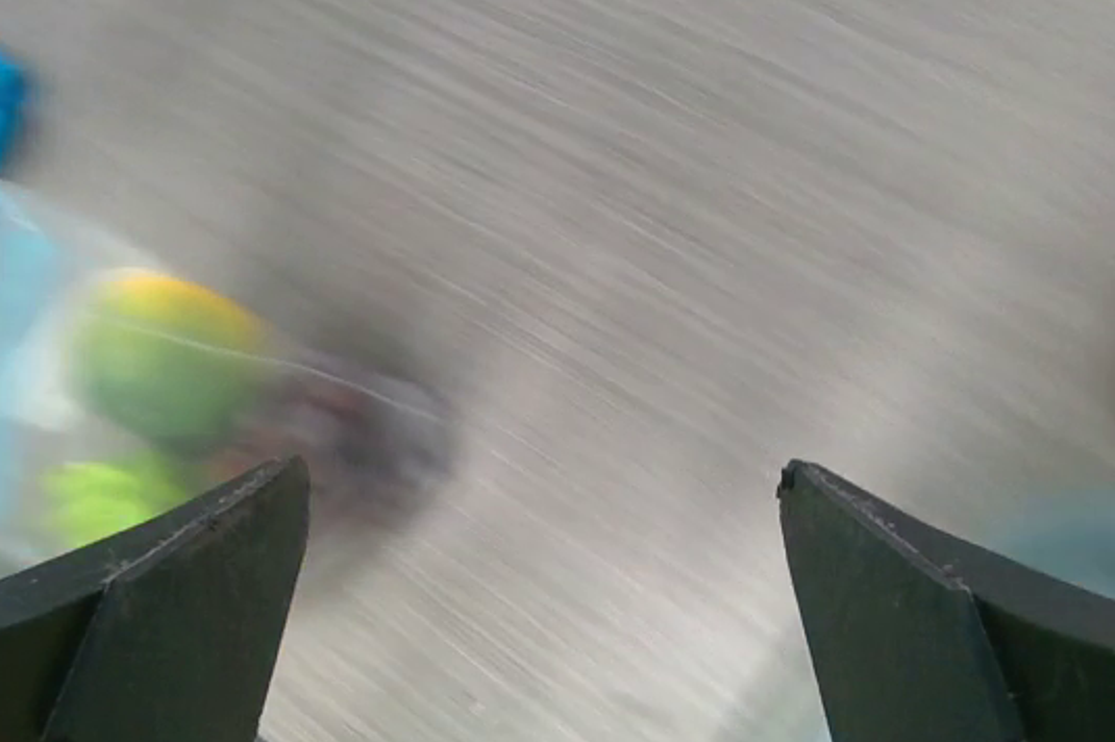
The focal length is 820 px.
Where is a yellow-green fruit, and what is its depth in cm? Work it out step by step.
Position in the image: (165, 351)
Edge pixels: (133, 433), (199, 287)
Size in pixels = √((199 − 133)² + (433 − 287)²) = 160 px
Real size ≈ 7.0 cm
Distance = focal length × real size ÷ size in pixels = 820 × 7.0 ÷ 160 = 35.9 cm
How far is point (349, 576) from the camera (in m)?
0.46
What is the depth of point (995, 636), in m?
0.08
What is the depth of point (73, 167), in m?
0.54
